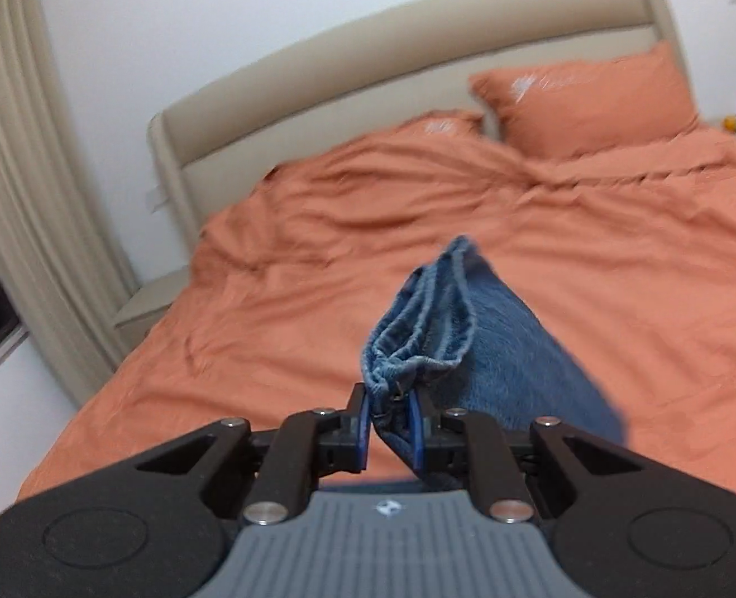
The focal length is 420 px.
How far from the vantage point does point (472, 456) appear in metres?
0.076

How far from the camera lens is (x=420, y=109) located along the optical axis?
1194 mm

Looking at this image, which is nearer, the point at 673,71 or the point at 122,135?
the point at 673,71

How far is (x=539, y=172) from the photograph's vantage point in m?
0.897

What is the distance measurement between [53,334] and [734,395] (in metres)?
1.693

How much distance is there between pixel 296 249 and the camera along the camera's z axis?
1.010 metres

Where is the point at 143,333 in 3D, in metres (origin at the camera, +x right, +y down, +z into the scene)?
(-0.874, 0.135, 1.458)

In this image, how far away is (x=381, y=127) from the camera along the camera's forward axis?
1.224 m

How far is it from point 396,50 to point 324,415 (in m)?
1.317

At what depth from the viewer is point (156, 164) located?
135.4 centimetres

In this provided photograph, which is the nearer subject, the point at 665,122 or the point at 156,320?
the point at 665,122

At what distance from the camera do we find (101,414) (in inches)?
28.04

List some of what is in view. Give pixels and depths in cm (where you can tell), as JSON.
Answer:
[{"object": "orange duvet", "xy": [591, 263], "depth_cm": 60.4}, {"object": "curtain", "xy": [9, 168]}, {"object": "beige headboard", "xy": [396, 62], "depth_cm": 115.8}]

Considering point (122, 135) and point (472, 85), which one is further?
point (122, 135)

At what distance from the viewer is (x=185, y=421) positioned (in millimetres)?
610

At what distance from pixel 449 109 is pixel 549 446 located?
4.187ft

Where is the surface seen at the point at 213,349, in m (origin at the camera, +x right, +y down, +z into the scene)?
(-0.309, 0.100, 0.791)

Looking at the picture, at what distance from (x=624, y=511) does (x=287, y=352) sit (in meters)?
0.664
